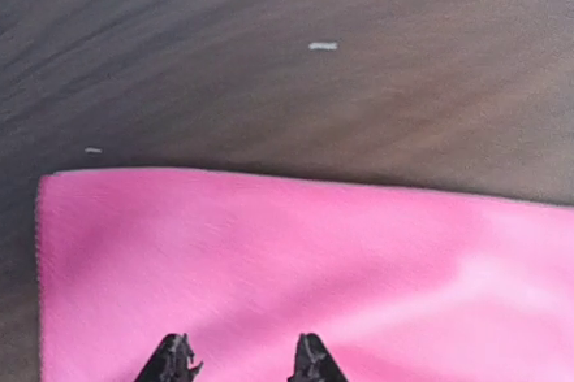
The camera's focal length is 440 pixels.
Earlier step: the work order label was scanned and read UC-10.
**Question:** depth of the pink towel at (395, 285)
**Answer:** 0.168m

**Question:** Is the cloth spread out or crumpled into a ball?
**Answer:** Spread out

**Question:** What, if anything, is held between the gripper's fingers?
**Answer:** Nothing visible between them

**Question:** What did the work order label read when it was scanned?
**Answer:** The work order label read UC-10.

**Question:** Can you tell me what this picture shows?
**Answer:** A pink cloth lies on a dark brown, wood-like surface with two small pale marks, and the dark tips of a gripper show at the bottom edge.

